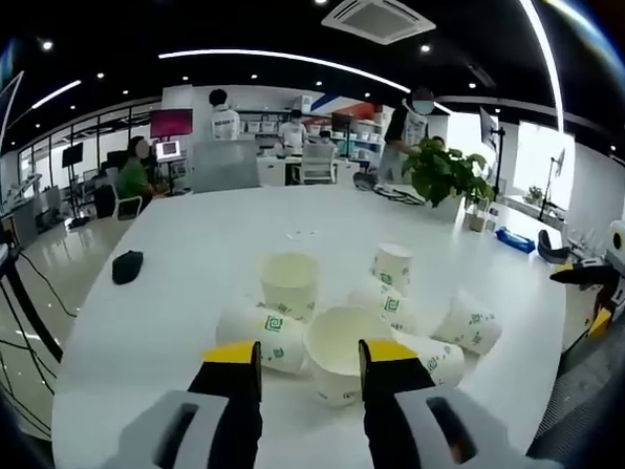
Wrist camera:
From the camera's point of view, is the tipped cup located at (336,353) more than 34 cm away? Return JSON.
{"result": false}

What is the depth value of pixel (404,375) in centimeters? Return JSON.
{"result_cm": 6.5}

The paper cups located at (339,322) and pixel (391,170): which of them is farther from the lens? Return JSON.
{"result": "pixel (391,170)"}

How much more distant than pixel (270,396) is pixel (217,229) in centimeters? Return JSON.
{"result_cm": 37.7}

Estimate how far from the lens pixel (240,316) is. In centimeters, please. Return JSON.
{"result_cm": 19.1}

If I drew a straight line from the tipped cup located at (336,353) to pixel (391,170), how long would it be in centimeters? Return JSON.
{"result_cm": 155.7}

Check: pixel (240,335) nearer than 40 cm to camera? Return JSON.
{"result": true}

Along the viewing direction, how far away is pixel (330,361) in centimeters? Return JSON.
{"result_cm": 14.6}

